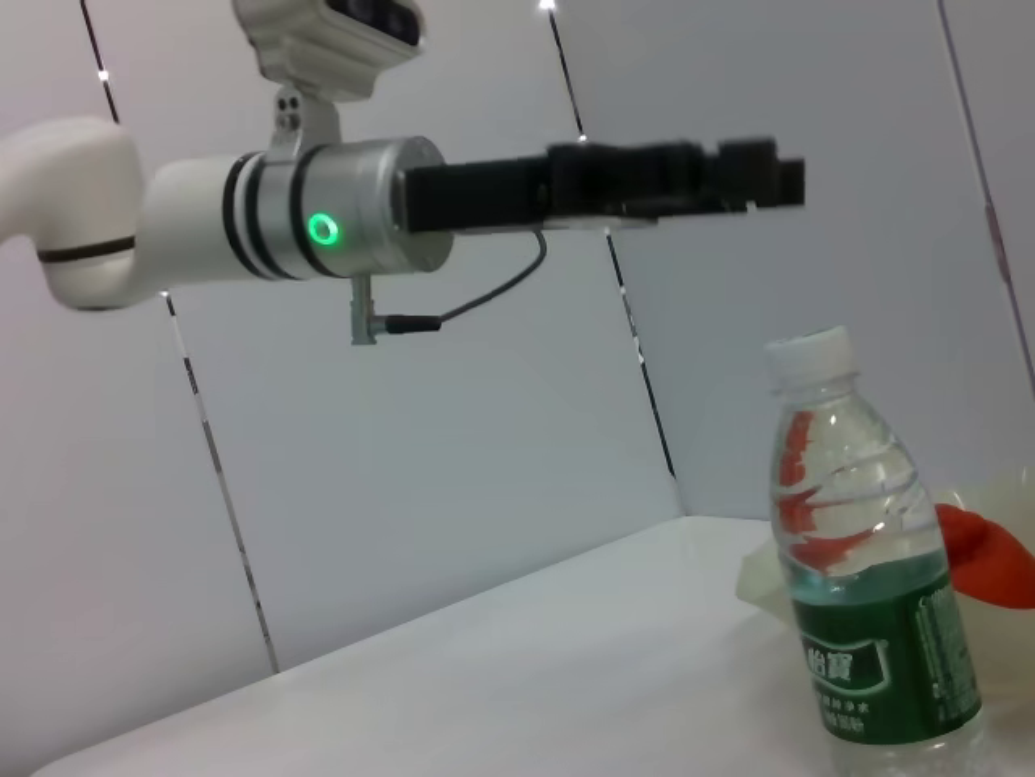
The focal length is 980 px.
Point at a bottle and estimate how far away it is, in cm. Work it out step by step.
Location: (867, 598)
Edge pixels: (785, 579), (944, 541)
Size in pixels = sqrt((944 - 785)**2 + (579 - 541)**2) = 163 px
Real size ~ 5.8 cm
Depth = focal length * real size / size in pixels = 980 * 5.8 / 163 = 34.9 cm
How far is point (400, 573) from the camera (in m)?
0.84
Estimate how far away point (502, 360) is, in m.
0.89
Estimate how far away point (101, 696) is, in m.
0.75
